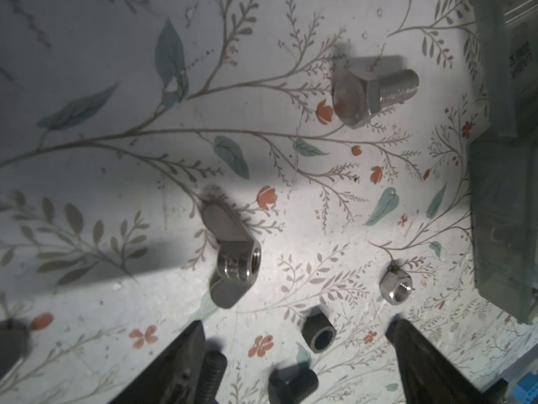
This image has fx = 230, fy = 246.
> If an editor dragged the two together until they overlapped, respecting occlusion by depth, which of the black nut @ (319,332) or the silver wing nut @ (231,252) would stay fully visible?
the silver wing nut
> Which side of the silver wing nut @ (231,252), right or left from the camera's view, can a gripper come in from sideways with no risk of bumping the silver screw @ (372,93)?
left
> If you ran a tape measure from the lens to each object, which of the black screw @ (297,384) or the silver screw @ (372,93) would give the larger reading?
the black screw
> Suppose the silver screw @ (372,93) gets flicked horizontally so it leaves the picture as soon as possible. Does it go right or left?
right
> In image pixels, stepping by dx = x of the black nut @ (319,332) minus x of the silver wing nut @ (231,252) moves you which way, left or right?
right
